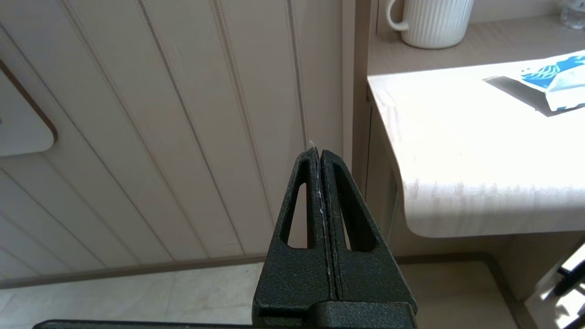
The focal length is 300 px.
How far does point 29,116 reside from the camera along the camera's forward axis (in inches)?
23.69

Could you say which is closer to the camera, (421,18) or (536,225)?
(536,225)

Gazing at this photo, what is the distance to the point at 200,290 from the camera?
3.543 ft

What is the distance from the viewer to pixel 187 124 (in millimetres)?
627

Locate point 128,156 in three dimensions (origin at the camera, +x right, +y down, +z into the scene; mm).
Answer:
(-389, -25, 690)

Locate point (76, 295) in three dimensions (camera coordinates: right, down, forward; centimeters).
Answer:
(-84.1, 49.2, 112.7)

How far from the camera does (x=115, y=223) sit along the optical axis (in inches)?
34.78

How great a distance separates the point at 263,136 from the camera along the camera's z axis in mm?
656

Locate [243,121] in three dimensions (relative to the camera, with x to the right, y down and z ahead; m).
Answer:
(-0.109, -0.096, 0.626)

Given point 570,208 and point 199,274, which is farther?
point 199,274

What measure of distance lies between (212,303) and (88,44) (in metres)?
0.88

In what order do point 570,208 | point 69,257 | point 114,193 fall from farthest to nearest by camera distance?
point 69,257
point 114,193
point 570,208

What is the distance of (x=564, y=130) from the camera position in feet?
0.88

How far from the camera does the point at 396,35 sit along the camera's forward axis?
0.45 m

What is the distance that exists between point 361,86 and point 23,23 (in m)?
0.55

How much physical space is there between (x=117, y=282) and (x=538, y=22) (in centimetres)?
142.3

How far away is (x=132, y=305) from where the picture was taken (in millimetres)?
1083

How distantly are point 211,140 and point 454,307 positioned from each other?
89.2 centimetres

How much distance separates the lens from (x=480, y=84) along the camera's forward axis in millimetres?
332

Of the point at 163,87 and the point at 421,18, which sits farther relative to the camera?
the point at 163,87

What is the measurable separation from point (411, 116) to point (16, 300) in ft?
5.16

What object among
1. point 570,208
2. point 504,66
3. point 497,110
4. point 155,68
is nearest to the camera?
point 570,208

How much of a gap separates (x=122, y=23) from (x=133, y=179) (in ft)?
1.30
